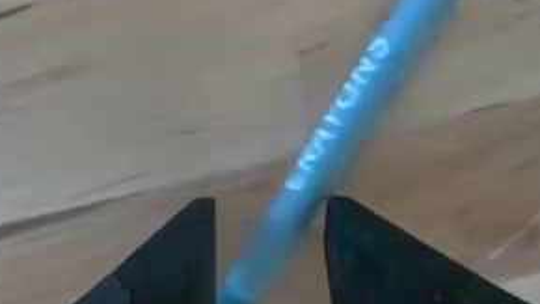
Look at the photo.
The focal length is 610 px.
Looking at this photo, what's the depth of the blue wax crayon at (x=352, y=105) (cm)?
11.1 centimetres or so.
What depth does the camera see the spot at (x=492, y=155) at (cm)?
12.5 centimetres.
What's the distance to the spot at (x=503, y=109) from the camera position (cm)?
That's 12.0 centimetres.
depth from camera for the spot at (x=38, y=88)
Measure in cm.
10.1 centimetres from the camera.
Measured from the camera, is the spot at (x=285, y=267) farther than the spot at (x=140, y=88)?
Yes.
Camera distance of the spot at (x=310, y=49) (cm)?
Somewhere near 10.7 centimetres.
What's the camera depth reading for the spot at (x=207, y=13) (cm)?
10.1 centimetres or so.
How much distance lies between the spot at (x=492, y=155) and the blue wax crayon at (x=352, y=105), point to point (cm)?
3.4 centimetres or so.
